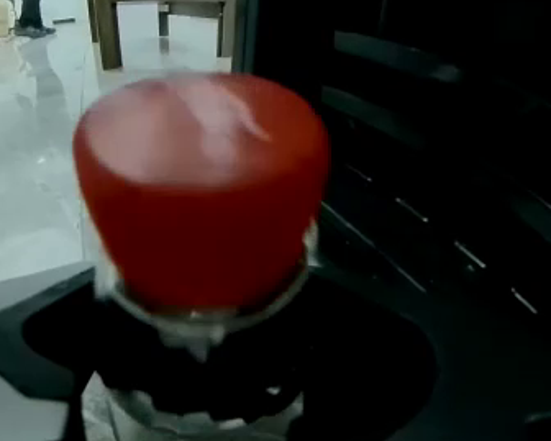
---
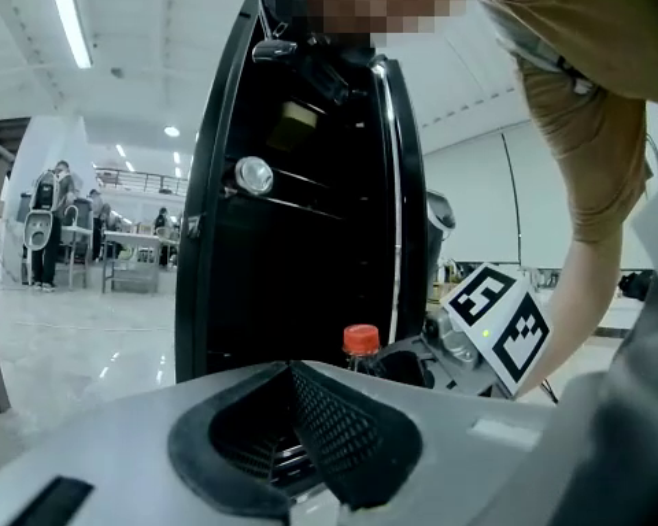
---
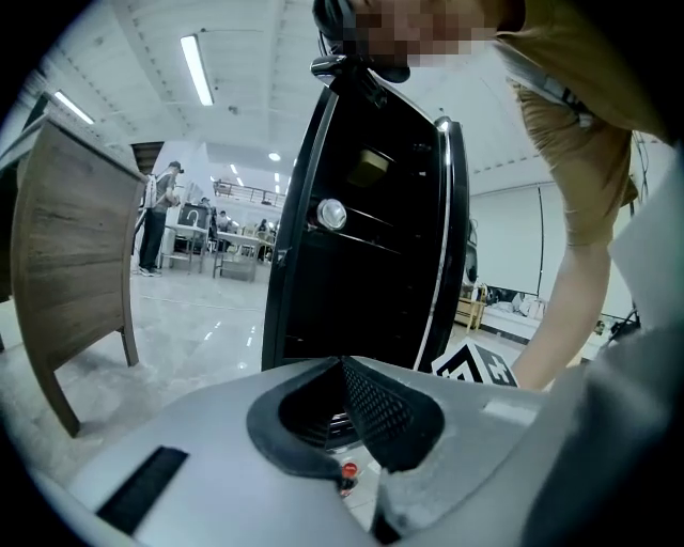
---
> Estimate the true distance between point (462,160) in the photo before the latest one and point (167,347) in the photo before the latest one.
420.4 cm
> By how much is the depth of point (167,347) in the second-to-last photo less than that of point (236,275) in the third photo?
180.8 cm
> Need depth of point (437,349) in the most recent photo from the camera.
35.2 cm
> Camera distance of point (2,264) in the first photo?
15.6 cm
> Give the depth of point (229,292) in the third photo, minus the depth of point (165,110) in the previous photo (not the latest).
-34.0 cm
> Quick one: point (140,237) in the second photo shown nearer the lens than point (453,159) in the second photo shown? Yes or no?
yes
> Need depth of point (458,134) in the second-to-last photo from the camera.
273.9 cm
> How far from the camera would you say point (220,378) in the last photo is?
52.2 cm
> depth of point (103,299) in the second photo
139.8 cm
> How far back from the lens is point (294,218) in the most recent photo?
22.9 cm
